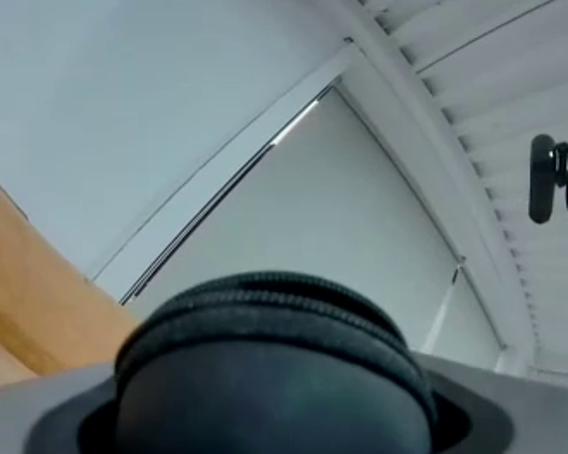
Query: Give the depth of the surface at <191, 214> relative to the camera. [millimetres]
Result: 775 mm
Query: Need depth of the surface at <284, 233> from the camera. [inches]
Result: 45.0 in
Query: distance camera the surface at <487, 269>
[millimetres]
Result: 1911 mm
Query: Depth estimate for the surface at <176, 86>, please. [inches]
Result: 31.7 in
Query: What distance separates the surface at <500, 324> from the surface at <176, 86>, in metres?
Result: 3.467 m
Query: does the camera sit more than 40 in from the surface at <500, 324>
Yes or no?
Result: yes
